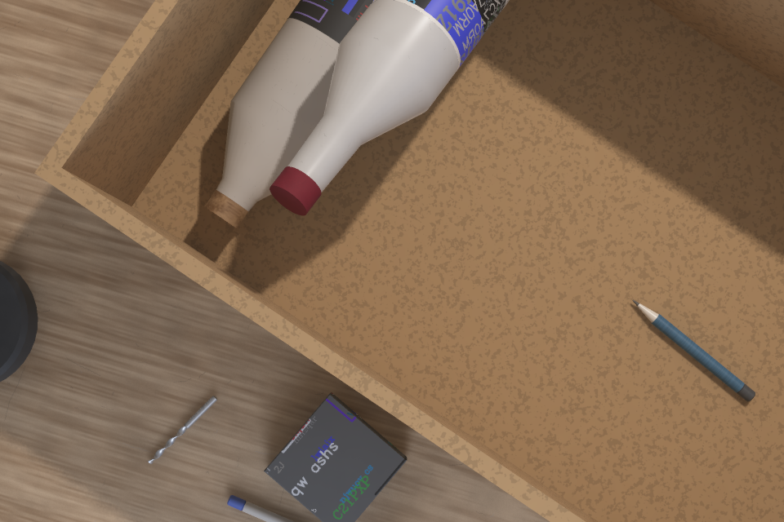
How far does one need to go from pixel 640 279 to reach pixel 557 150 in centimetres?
12.4

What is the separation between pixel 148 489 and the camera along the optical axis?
99.8 cm

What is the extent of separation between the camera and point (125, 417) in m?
1.002

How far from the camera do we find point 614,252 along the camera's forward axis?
1.009m

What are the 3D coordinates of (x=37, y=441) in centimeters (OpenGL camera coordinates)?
(-28.3, -14.4, -100.0)

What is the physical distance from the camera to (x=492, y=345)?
3.292 feet

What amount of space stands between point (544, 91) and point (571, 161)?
0.061 meters

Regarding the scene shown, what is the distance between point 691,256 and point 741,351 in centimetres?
8.6

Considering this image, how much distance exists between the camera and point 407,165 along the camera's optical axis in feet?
3.325

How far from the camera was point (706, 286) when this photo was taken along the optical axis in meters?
1.007

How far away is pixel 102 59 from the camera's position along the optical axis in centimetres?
102.2

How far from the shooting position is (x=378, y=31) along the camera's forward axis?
2.747 feet

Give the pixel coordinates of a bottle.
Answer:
(383, 83)

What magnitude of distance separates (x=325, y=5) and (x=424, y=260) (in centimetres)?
21.7

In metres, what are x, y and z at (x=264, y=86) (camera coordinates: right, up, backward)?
(-0.095, 0.130, -0.935)
